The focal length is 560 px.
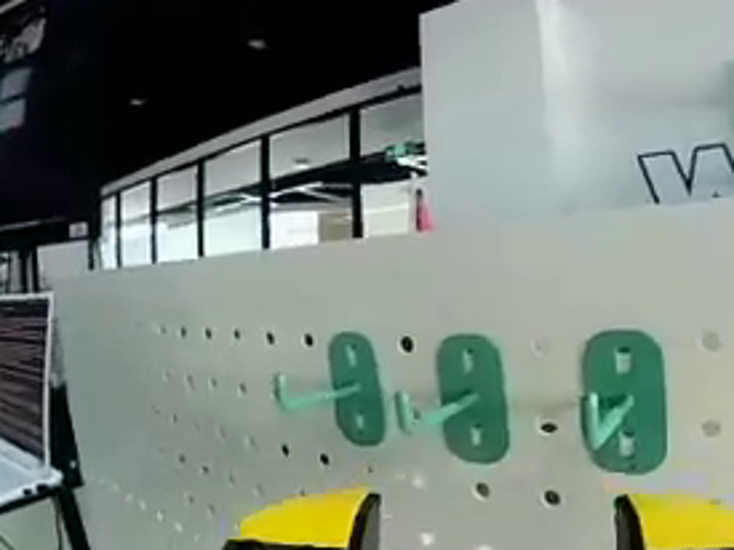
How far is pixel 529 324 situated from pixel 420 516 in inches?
3.55

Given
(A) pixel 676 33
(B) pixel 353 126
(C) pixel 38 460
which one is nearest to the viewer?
(C) pixel 38 460

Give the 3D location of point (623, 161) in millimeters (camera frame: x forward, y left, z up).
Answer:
(2484, -1225, 546)

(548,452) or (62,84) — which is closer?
(548,452)

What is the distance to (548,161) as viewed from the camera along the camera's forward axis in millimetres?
2494

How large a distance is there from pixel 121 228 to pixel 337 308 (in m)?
6.844

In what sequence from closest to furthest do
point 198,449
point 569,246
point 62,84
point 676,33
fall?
point 569,246, point 198,449, point 62,84, point 676,33

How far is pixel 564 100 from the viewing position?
257.4 centimetres

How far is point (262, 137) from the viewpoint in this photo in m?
4.793

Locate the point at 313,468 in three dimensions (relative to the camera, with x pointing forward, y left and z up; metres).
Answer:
(0.239, 0.026, -0.085)

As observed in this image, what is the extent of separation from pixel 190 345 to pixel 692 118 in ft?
8.618

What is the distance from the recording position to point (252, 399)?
0.864 ft

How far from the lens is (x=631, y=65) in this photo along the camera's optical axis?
2417mm

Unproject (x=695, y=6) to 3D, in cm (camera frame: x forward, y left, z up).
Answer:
(216.3, -153.9, 130.3)

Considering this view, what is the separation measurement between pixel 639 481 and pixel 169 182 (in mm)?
6142

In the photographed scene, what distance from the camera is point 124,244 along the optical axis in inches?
251.82

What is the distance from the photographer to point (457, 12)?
2.792 m

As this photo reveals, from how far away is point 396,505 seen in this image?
210 mm

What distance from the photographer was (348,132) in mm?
4198

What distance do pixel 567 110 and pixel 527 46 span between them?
1.250ft

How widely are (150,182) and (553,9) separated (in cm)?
482.6

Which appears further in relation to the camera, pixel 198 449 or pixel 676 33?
pixel 676 33

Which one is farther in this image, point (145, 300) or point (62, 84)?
point (62, 84)
